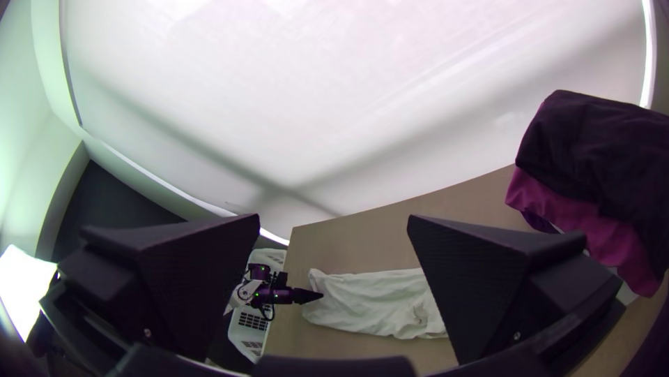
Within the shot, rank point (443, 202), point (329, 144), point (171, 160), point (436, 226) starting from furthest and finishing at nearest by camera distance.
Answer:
1. point (171, 160)
2. point (329, 144)
3. point (443, 202)
4. point (436, 226)

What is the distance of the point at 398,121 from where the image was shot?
1.710 feet

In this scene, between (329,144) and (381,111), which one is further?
(329,144)

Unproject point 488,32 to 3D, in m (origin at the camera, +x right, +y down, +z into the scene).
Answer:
(0.263, -0.219, 0.306)

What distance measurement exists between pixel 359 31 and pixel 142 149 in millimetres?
976

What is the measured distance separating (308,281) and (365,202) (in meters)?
0.35

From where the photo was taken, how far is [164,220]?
1.35 meters

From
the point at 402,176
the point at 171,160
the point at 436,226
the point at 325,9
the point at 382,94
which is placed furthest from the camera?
the point at 171,160

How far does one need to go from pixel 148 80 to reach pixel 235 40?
325 millimetres

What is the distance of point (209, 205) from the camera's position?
1.13 meters

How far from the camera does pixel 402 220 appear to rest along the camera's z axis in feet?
1.98

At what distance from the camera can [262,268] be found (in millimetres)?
641

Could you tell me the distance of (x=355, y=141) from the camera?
1.949 ft

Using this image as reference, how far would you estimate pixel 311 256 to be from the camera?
0.81 m

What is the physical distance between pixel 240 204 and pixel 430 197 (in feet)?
2.76

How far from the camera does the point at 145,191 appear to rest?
1202mm

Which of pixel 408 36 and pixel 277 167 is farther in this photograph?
pixel 277 167

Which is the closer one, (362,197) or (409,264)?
(409,264)

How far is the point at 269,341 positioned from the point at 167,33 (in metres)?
1.04

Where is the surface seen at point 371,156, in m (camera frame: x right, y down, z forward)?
(0.097, -0.011, 0.629)

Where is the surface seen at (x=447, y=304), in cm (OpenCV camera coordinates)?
(4.1, 5.3, 6.9)

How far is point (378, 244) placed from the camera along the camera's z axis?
626 millimetres

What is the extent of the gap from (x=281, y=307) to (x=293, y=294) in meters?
0.26
